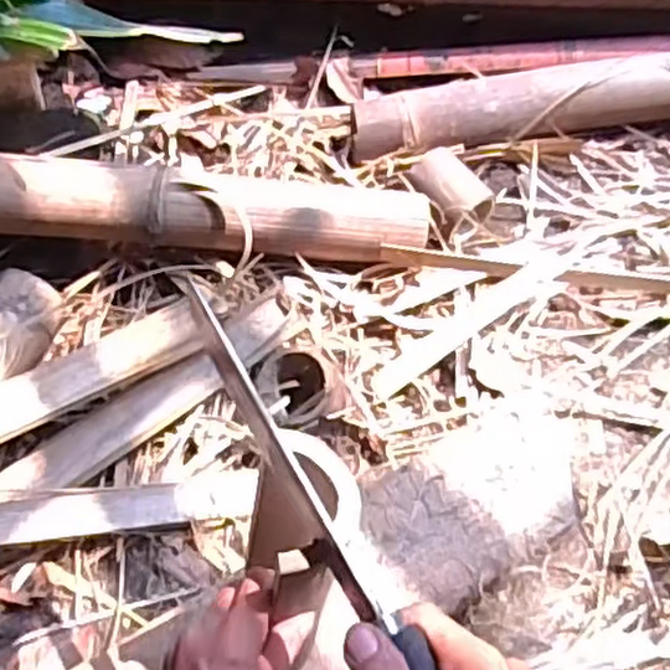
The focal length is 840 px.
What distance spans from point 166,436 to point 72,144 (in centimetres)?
36.5

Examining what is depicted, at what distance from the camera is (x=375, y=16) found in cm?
108.2

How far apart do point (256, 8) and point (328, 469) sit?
2.540 ft

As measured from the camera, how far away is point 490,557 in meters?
0.683

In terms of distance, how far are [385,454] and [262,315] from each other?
0.586 ft

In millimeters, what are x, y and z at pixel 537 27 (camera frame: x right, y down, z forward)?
(254, -385, 1050)

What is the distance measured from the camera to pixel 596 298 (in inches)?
33.74

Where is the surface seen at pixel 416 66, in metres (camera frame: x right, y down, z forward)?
(0.099, -0.328, 1.022)

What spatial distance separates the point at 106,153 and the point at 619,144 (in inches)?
23.35

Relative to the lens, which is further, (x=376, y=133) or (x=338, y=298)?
(x=376, y=133)

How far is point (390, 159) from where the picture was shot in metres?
0.936

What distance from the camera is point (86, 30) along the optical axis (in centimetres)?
83.0

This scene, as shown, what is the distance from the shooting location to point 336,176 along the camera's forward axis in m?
0.943

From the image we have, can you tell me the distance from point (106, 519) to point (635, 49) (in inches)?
31.38

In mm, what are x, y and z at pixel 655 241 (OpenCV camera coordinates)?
(336, -99, 888)

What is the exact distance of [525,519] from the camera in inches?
27.36

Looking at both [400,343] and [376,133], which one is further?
[376,133]

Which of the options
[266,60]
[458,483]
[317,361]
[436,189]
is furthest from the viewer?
[266,60]

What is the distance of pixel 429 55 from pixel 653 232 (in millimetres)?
341

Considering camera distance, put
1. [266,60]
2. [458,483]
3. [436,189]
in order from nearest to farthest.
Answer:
[458,483] → [436,189] → [266,60]

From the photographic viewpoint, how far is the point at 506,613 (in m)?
0.656

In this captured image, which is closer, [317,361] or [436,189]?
[317,361]

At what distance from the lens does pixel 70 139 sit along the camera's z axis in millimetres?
934
